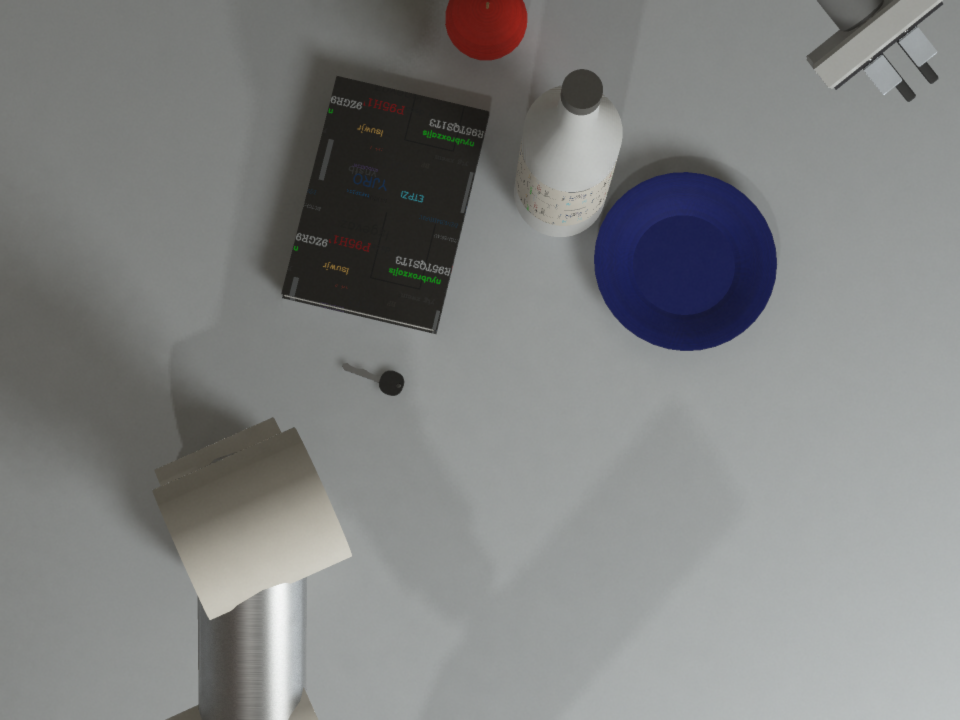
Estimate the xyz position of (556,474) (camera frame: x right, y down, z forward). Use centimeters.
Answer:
(6.2, 9.3, 227.9)

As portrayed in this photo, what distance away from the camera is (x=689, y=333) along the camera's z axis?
2.291 m

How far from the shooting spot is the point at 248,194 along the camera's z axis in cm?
231.7

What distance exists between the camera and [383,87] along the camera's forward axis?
2320 millimetres

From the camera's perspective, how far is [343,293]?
2.286m

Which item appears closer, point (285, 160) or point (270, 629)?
point (270, 629)

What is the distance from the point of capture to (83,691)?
2.236 m

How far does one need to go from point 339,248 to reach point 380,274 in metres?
0.040

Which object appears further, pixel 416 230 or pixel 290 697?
pixel 416 230

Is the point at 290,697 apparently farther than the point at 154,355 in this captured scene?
No

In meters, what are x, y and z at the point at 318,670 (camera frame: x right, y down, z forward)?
(-0.129, 0.248, 2.244)

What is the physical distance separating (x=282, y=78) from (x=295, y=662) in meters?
0.671

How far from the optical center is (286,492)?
176.3cm

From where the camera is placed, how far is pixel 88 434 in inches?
89.57

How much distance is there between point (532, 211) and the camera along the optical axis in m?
2.269

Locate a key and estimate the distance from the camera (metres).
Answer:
(383, 380), 2.287 metres

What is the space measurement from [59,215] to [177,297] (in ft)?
0.393

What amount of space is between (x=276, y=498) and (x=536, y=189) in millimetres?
519

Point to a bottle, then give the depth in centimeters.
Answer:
[567,156], 211.1 centimeters
